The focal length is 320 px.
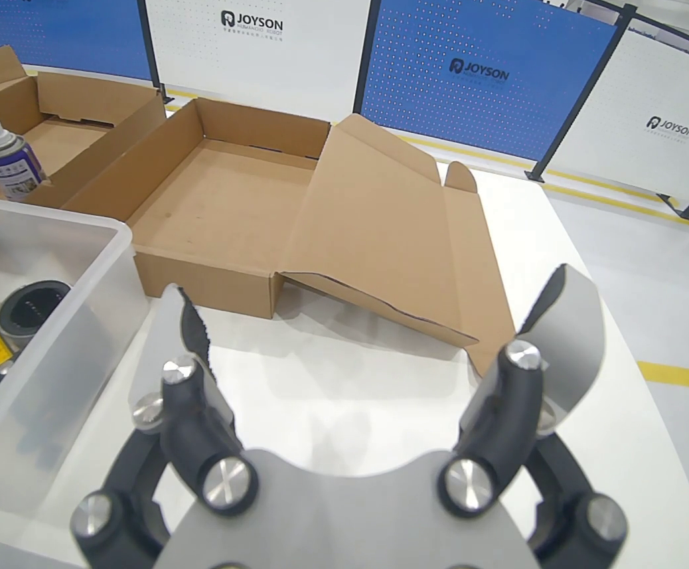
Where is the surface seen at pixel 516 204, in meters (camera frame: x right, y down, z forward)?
(0.293, -0.135, 0.524)

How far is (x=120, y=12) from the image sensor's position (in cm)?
196.0

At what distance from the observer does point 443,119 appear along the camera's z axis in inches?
88.02

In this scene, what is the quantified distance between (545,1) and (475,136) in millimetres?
869

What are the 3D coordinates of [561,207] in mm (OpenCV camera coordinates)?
(1514, -532, 2110)

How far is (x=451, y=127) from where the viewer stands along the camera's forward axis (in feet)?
7.444

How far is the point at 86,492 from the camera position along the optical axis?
212 millimetres

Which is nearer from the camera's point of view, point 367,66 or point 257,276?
point 257,276

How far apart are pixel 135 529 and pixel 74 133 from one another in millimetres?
622

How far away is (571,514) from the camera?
0.208ft

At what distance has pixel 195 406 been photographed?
77 millimetres

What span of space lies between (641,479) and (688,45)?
2.903 metres

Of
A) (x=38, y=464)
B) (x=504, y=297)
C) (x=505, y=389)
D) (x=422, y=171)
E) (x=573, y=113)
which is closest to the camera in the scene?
(x=505, y=389)

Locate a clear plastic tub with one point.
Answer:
(83, 304)

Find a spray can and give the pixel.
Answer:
(6, 163)

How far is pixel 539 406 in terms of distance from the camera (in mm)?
72

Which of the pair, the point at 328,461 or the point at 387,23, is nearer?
the point at 328,461

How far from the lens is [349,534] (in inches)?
2.15

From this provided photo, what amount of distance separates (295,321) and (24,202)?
285mm
